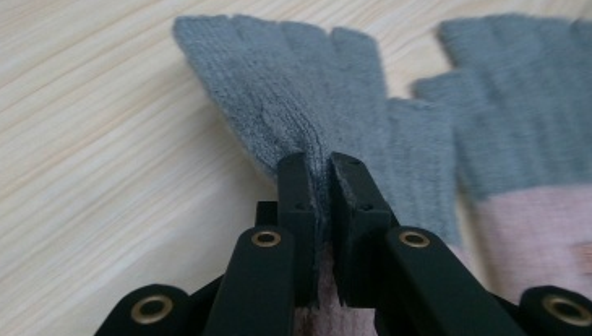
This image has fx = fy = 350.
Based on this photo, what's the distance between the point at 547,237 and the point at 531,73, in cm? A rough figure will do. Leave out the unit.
9
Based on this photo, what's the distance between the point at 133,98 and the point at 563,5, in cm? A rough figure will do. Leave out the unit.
24
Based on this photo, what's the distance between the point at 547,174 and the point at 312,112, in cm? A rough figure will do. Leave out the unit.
10
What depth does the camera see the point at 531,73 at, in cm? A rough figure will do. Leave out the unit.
18
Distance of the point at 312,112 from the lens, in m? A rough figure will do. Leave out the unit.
0.13
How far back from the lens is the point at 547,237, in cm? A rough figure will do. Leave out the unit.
13
